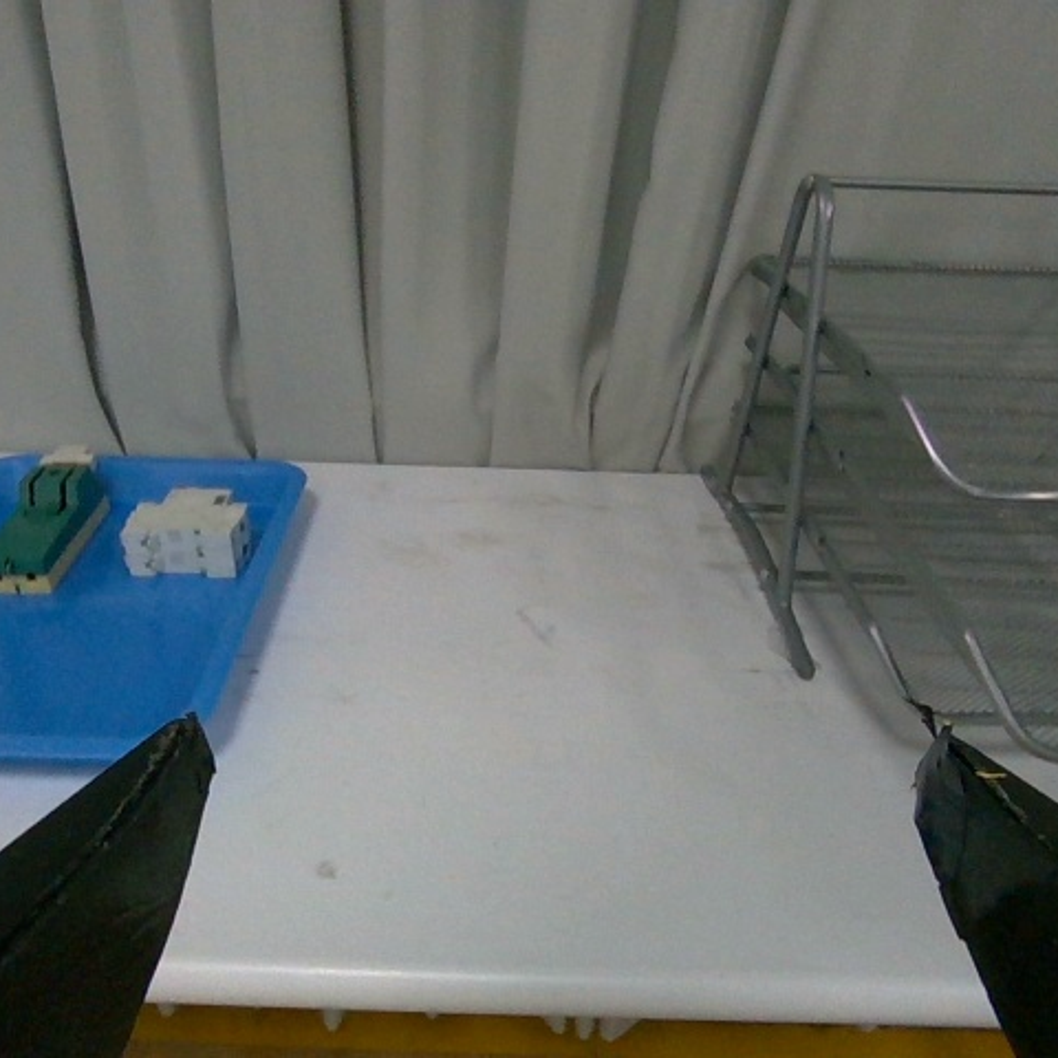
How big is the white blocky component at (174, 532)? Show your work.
Physical size ≈ 8.5 cm
Endpoints: (122, 532), (250, 532)
Apparent size = 250 - 122 = 128 px
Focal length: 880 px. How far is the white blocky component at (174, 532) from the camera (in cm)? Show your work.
Depth = focal length · physical size / apparent size = 880 · 8.5 / 128 = 58.4 cm
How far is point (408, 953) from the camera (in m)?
0.369
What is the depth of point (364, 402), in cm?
73.1
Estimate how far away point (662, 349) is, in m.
0.699
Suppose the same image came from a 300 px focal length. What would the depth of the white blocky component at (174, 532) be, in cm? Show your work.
Depth = focal length · physical size / apparent size = 300 · 8.5 / 128 = 19.9 cm
